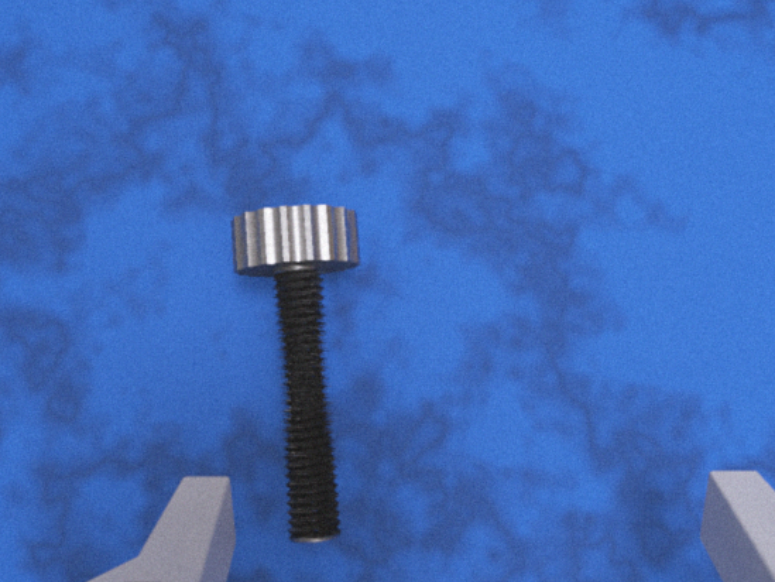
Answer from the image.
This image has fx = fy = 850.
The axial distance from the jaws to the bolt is 2 cm.
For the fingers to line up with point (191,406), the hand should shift 4 cm left.
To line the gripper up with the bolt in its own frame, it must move 3 cm up.
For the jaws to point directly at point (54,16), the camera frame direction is up.
